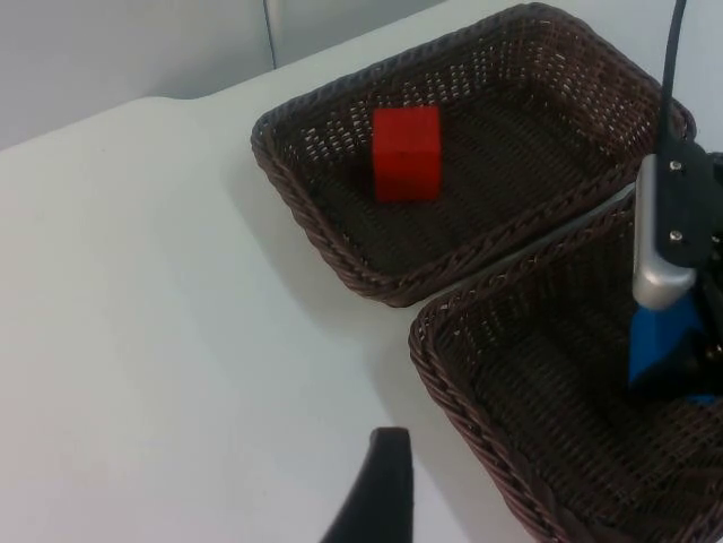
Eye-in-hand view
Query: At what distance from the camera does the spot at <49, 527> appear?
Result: The spot at <49, 527> appears at a camera distance of 0.425 meters.
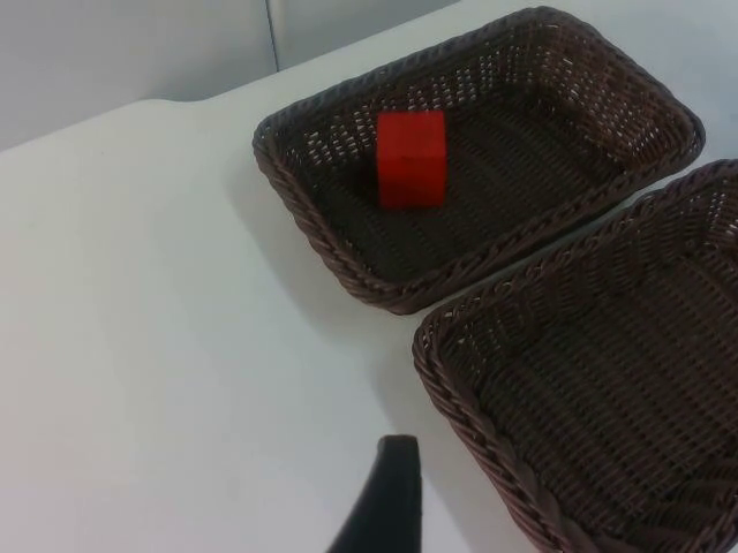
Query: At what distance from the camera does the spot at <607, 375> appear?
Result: The spot at <607, 375> appears at a camera distance of 0.464 meters.
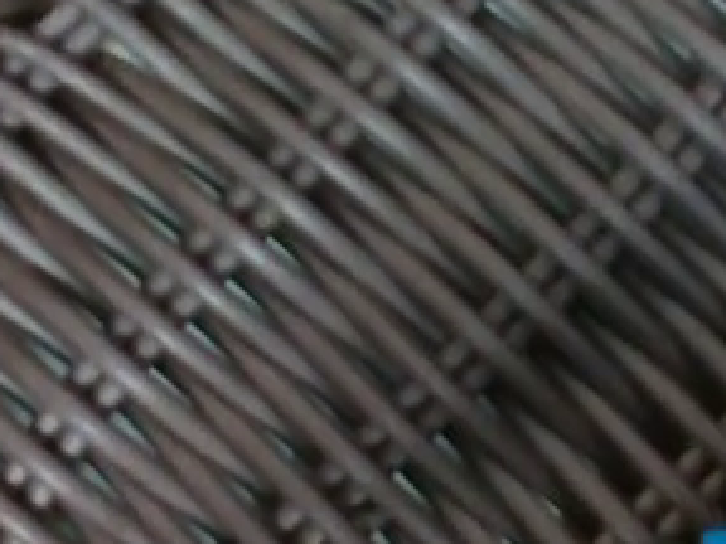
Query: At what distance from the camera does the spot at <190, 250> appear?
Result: The spot at <190, 250> appears at a camera distance of 0.145 meters.
